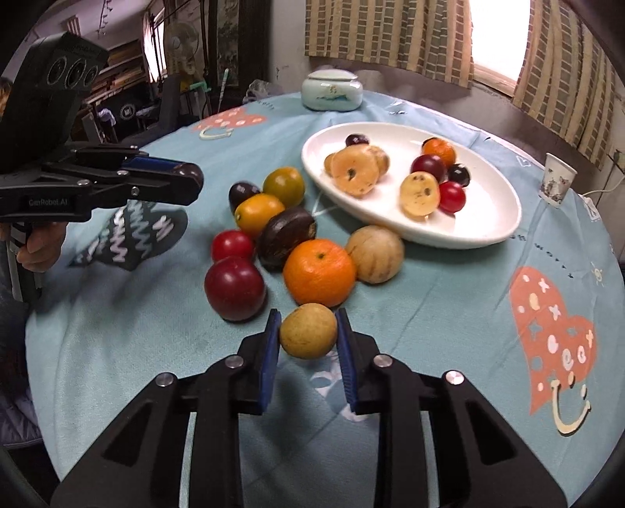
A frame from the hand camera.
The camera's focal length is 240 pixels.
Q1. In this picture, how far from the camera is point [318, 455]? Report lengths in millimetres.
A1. Around 93 mm

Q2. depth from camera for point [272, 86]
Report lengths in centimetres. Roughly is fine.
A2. Around 99 cm

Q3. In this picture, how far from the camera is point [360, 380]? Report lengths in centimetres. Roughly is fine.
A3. Around 7 cm

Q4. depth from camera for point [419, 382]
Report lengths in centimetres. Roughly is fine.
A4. Around 7 cm

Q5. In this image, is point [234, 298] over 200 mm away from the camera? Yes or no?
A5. No

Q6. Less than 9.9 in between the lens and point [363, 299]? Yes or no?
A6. Yes

